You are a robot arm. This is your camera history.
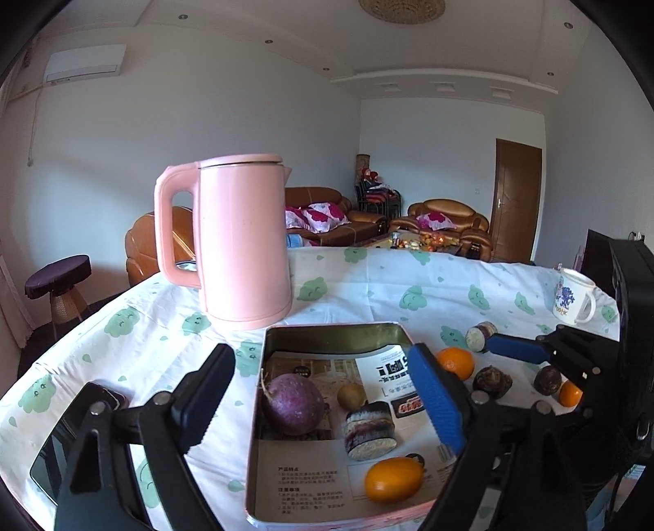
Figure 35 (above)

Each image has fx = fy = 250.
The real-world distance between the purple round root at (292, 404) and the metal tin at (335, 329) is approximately 115mm.
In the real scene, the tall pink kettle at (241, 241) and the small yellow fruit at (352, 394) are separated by 214mm, point to point.
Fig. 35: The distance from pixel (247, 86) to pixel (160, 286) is 2993mm.
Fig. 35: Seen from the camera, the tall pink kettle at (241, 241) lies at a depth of 295mm.
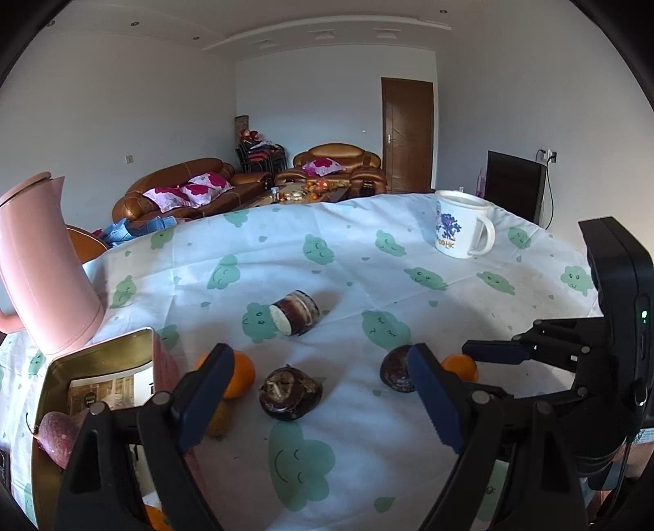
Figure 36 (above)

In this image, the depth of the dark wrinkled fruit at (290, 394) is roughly 158mm.
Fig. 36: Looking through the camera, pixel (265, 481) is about 120mm away.
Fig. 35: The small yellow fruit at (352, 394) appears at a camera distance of 200mm.
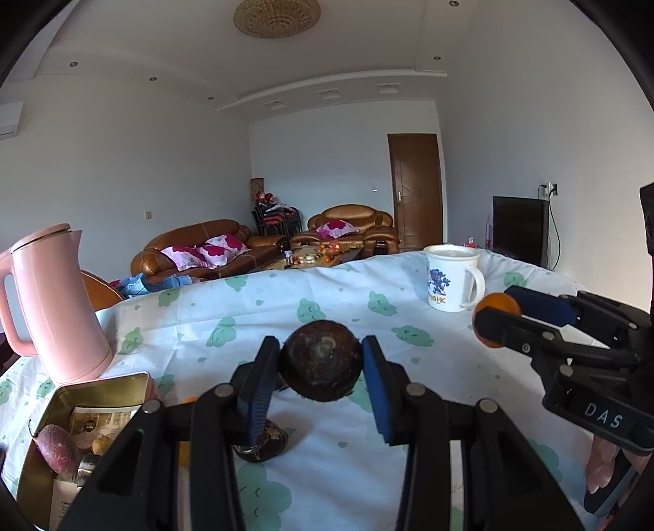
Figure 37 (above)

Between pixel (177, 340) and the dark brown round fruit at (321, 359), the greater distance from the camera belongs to pixel (177, 340).
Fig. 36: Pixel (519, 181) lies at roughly 1116mm from the camera.
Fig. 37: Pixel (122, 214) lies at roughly 1983mm from the camera.
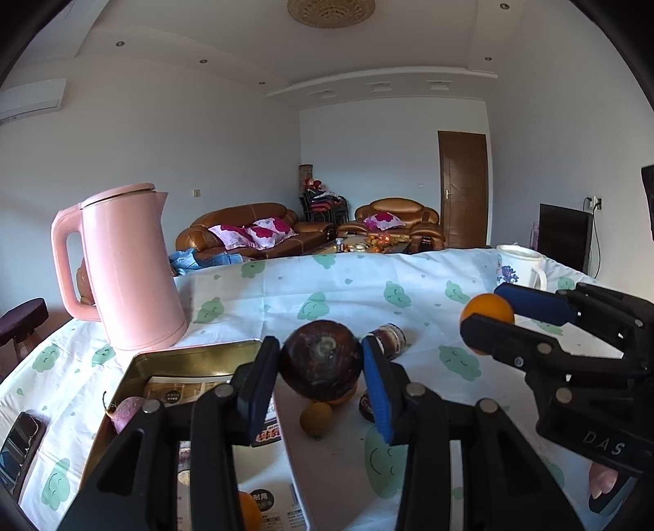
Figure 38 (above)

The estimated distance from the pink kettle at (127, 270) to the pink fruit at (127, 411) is 192mm.
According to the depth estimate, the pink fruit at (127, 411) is 127mm from the camera.
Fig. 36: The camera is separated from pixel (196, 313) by 271mm.
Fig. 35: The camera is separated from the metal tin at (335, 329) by 267mm.
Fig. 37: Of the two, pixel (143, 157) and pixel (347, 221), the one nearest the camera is pixel (143, 157).
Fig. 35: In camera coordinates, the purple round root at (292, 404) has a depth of 164mm.
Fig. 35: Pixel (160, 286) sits 368mm from the camera.
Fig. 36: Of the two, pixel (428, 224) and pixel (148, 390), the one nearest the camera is pixel (148, 390).
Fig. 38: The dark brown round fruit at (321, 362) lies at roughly 107mm from the camera.
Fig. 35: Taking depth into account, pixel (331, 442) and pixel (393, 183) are 4662mm apart.
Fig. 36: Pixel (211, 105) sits 2979mm from the camera.
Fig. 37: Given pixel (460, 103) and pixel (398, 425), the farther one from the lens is pixel (460, 103).
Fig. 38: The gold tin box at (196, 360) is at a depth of 232mm.
